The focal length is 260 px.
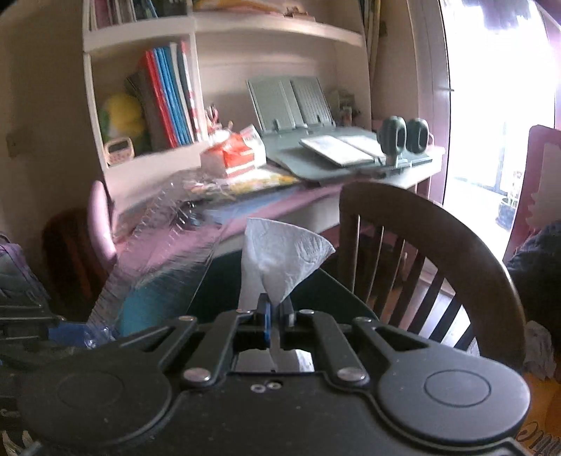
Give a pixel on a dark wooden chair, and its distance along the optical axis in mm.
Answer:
(438, 246), 308 mm

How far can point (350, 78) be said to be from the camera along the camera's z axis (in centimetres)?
101.6

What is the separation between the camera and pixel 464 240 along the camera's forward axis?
260 mm

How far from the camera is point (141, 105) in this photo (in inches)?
21.89

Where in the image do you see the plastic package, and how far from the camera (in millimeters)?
(165, 242), 368 millimeters

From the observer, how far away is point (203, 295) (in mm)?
321

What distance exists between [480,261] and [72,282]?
3.169 ft

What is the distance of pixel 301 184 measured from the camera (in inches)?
19.63

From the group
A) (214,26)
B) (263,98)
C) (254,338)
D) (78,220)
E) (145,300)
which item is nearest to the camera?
(254,338)

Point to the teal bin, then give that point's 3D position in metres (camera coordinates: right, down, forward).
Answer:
(140,309), at (-0.155, 0.080, 0.260)

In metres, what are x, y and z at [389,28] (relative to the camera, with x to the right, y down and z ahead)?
(0.501, -0.936, 0.799)

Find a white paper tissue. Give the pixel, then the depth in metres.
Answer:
(281, 256), 0.134 metres

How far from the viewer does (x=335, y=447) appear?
36 millimetres

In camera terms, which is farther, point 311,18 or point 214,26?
point 311,18

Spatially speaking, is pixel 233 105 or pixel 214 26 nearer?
pixel 214 26

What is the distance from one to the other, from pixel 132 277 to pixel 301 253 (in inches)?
10.82

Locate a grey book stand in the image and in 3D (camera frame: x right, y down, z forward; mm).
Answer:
[271,106], at (-18, -446, 805)

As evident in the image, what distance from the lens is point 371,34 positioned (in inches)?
32.81

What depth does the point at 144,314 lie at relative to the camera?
10.45 inches

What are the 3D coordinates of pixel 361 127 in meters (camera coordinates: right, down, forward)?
(0.394, -0.519, 1.094)

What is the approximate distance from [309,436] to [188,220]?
1.334 ft

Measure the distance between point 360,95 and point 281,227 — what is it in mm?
1162
